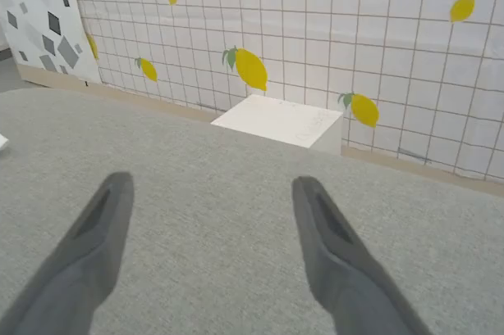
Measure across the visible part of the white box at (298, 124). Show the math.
Physical span ≈ 23.6 cm
Opposite edges: (228, 110), (342, 134)
Apparent span = √((342 - 228)² + (134 - 110)²) = 116 px
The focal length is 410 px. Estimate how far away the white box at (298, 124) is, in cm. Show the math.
Depth = focal length × physical span / apparent span = 410 × 23.6 / 116 = 83.4 cm
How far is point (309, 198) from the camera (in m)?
0.098
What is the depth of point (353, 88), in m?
0.774
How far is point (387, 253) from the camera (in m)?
0.208
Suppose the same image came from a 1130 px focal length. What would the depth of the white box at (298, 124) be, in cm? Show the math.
Depth = focal length × physical span / apparent span = 1130 × 23.6 / 116 = 229.9 cm
